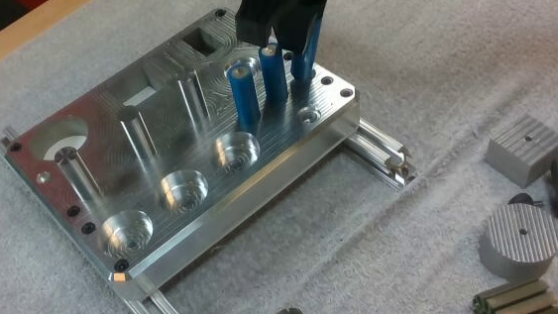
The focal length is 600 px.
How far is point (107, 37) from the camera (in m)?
0.635
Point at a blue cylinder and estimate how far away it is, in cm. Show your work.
Pixel: (239, 74)
Edges: (237, 66), (253, 127)
Apparent size = sqrt((253 - 237)^2 + (127 - 66)^2) = 63 px
Actual size ≈ 4.8 cm
Depth = focal length * actual size / apparent size = 600 * 4.8 / 63 = 45.7 cm
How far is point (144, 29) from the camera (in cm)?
63.4
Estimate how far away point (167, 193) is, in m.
0.439
